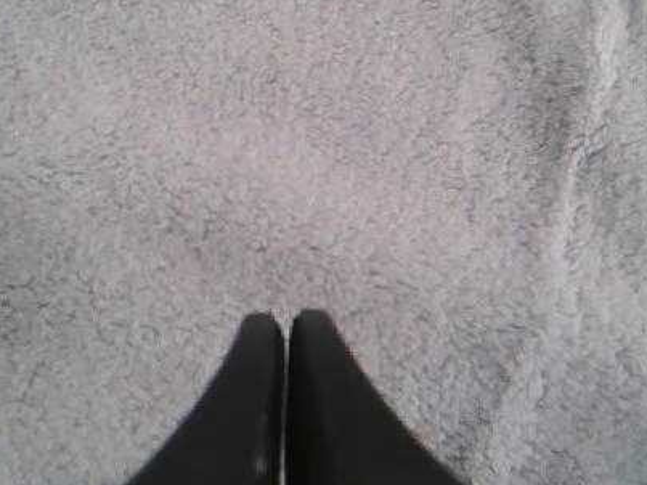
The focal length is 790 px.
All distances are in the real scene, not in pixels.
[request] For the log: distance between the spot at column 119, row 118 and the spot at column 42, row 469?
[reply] 2.7 inches
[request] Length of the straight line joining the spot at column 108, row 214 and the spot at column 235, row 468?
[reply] 3.5 inches
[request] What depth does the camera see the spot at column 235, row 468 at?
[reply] 3.1 inches
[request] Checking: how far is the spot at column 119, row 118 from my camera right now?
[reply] 6.2 inches
